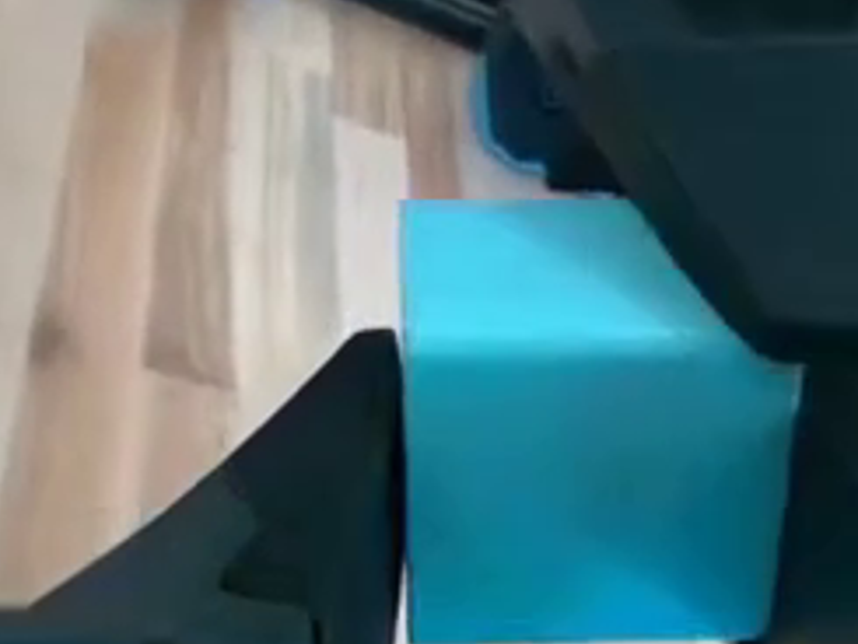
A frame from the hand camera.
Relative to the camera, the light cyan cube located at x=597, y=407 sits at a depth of 0.09 meters.
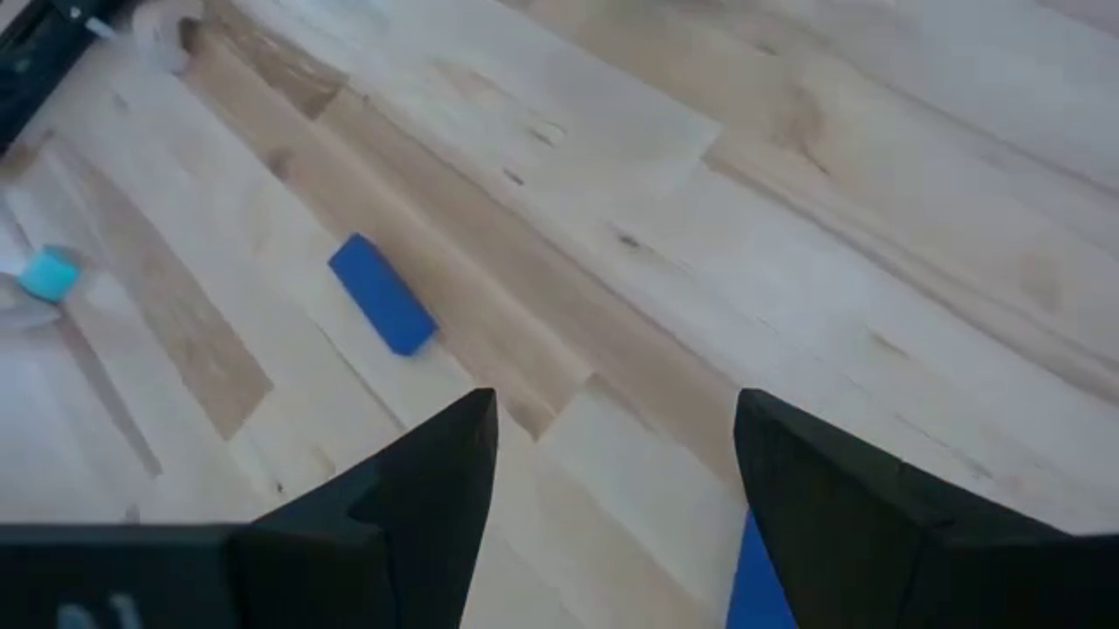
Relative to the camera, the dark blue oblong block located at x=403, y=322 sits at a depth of 0.30 meters.
